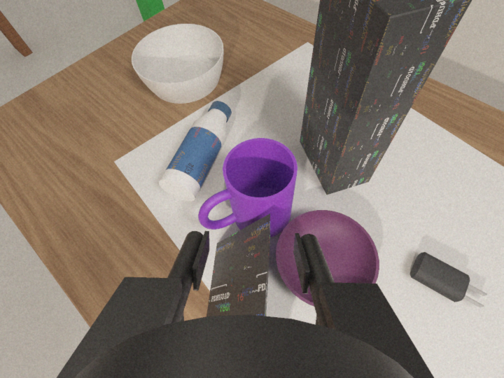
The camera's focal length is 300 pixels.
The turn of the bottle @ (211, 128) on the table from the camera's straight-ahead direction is 25 degrees.
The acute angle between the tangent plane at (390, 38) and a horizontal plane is 90 degrees.
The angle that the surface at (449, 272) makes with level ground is 1 degree.
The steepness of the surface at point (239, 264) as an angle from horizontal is 56 degrees.
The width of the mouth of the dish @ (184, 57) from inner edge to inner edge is 13.3 centimetres.
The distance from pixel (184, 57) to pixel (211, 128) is 20.9 centimetres.
